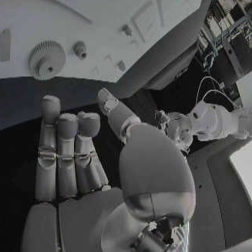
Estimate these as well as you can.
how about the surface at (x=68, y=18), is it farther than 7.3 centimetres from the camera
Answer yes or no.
Yes.
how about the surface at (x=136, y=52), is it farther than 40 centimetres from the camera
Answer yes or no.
No.
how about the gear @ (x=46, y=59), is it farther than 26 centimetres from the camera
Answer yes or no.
No.
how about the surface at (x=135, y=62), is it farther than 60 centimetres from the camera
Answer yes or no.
No.
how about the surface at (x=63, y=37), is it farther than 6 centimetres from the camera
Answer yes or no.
Yes.
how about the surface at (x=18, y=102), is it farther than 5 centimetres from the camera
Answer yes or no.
Yes.
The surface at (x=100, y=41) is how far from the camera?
17.3 centimetres.
